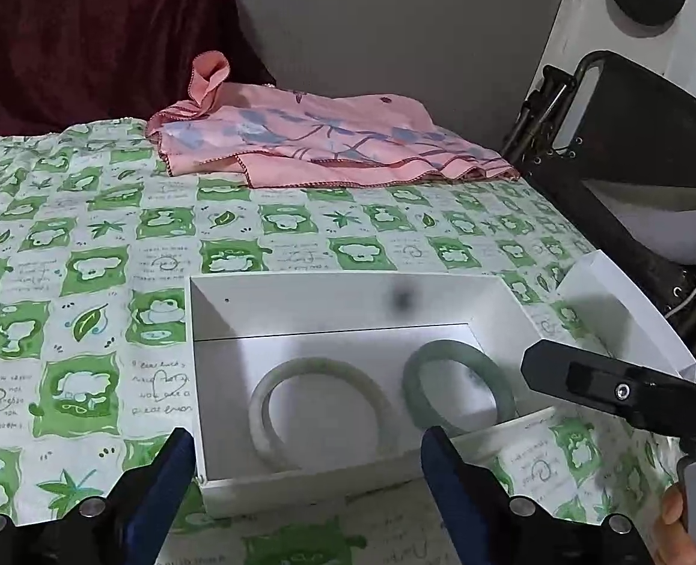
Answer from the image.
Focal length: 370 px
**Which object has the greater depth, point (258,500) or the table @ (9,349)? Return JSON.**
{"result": "table @ (9,349)"}

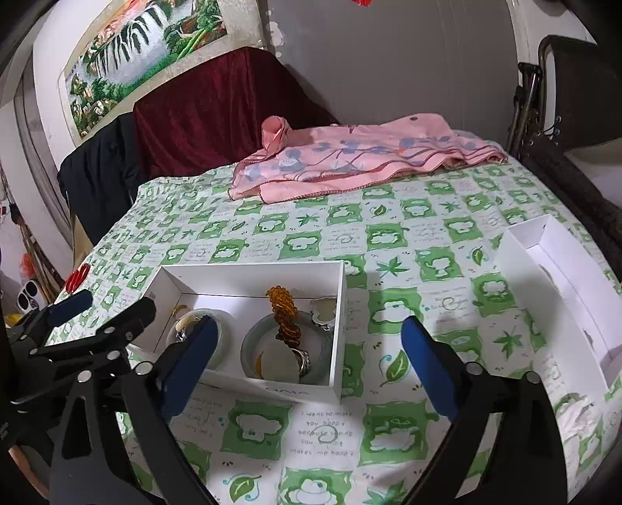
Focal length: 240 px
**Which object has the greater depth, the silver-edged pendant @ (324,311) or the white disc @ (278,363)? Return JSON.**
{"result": "silver-edged pendant"}

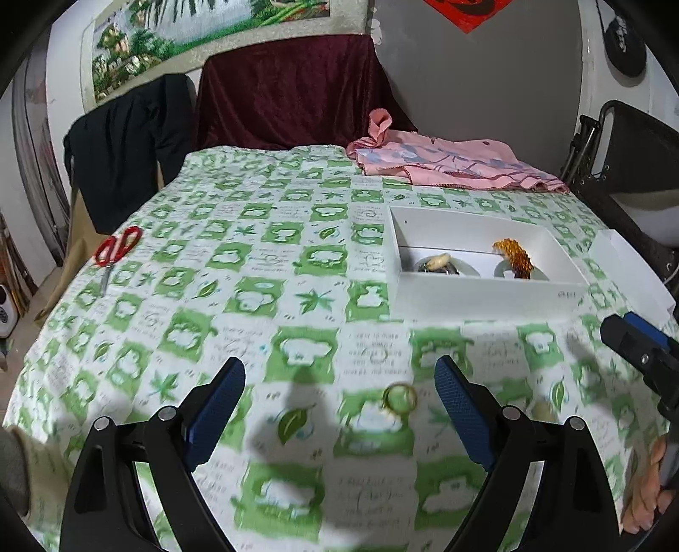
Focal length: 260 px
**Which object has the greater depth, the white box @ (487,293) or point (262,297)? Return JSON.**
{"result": "point (262,297)"}

